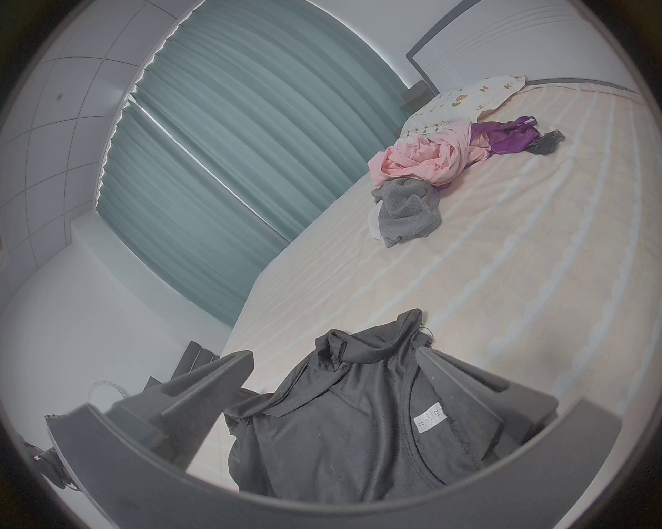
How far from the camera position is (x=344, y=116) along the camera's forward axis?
1.146m

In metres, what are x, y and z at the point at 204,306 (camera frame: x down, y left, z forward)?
(0.562, 1.699, 2.080)

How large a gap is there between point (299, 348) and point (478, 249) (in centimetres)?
39.0

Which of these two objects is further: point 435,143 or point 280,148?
point 280,148

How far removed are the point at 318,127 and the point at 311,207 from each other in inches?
26.09

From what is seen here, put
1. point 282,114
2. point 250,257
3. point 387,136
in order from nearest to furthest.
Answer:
point 282,114 < point 387,136 < point 250,257

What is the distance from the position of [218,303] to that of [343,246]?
2.177m

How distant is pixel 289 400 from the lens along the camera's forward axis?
0.282 m

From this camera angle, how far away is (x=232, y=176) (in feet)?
4.330

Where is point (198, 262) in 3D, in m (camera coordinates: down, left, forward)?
(-0.030, 1.487, 1.736)

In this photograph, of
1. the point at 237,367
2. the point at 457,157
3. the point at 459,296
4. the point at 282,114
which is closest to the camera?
the point at 237,367

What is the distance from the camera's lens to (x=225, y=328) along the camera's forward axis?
86.91 inches

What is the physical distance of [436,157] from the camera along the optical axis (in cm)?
32.2

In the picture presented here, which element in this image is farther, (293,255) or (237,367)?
(293,255)

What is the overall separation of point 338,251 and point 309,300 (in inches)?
7.15

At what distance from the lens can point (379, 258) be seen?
1.262 ft

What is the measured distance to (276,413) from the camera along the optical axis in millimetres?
267

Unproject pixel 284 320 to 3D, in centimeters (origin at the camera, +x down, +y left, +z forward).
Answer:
(17.0, 14.0, 52.4)

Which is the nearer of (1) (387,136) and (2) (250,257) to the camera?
(1) (387,136)

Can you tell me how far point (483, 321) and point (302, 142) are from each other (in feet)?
5.058

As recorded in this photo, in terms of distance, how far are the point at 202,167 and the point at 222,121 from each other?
1.456 ft

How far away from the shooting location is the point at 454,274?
0.223 m

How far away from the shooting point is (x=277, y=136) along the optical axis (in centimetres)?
119.4
